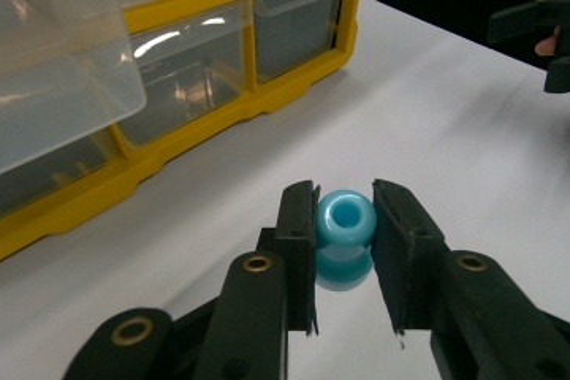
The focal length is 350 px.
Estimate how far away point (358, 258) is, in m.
0.096
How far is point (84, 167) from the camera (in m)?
0.229
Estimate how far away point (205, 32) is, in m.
0.225
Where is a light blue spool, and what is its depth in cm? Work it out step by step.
Pixel: (345, 212)
Edge pixels: (346, 190), (346, 290)
Apparent span = 290 − 190 = 100 px
Actual span ≈ 2.9 cm
Depth = focal length × actual span ÷ apparent span = 350 × 2.9 ÷ 100 = 10.2 cm
